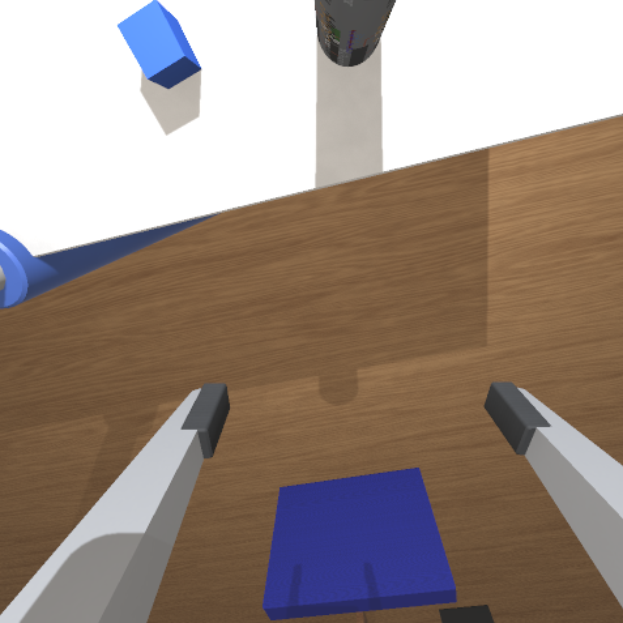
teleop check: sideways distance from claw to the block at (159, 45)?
Left: 12.8 centimeters
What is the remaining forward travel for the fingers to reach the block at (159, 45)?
Approximately 22.1 centimeters
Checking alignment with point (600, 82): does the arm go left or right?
Right
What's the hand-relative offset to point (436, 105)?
Right: 9.5 centimeters, up: 10.9 centimeters, forward: 25.1 centimeters
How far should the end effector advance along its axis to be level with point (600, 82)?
Approximately 24.7 centimeters
